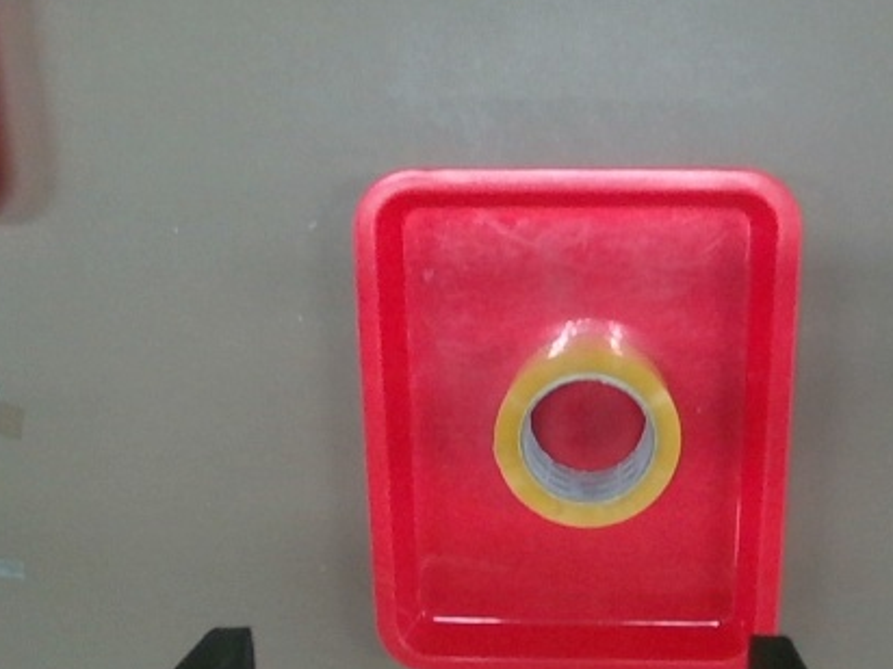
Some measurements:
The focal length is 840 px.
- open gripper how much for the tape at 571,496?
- 11 cm
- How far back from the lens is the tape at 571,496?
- 52 cm
